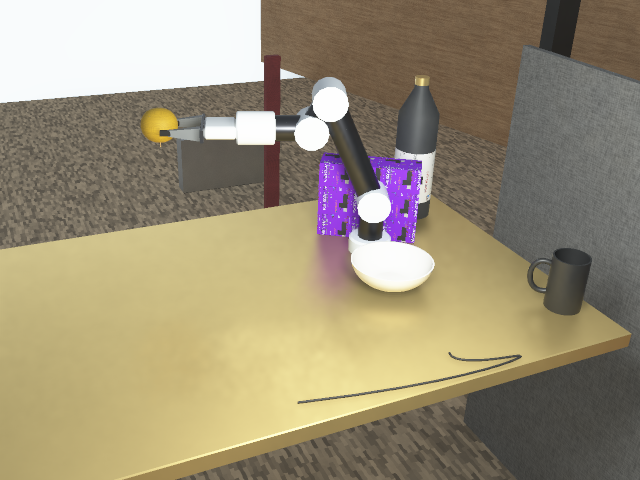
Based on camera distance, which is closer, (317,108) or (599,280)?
(317,108)

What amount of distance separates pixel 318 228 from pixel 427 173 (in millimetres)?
270

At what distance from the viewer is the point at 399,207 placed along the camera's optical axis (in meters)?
1.51

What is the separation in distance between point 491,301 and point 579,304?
152 millimetres

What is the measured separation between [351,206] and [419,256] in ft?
0.64

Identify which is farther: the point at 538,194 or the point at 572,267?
the point at 538,194

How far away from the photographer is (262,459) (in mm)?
2154

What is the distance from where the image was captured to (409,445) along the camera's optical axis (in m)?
2.23

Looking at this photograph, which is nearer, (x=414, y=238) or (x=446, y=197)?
(x=414, y=238)

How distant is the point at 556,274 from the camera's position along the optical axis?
4.229ft

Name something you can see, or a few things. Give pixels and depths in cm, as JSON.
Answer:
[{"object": "bottle", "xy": [419, 136], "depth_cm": 155.4}]

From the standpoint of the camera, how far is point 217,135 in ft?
4.41

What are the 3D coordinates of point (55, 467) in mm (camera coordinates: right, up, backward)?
(-339, -291, -942)

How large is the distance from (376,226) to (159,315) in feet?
1.50

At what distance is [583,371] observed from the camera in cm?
179.1

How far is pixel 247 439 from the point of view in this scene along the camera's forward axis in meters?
1.00

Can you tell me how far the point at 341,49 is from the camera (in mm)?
5608

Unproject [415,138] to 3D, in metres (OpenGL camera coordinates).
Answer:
(0.202, 0.215, -1.557)
